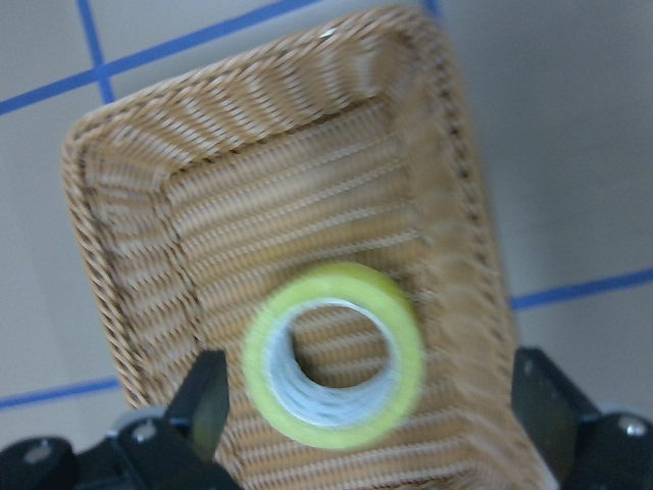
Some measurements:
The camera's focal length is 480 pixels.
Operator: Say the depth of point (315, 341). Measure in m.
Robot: Around 0.348 m
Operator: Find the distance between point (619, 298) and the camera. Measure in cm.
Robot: Around 31.6 cm
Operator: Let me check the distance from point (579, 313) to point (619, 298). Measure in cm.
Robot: Around 2.8 cm
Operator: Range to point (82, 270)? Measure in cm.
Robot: Around 37.2 cm
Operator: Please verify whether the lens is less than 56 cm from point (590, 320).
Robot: Yes
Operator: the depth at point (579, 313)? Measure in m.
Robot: Around 0.321 m
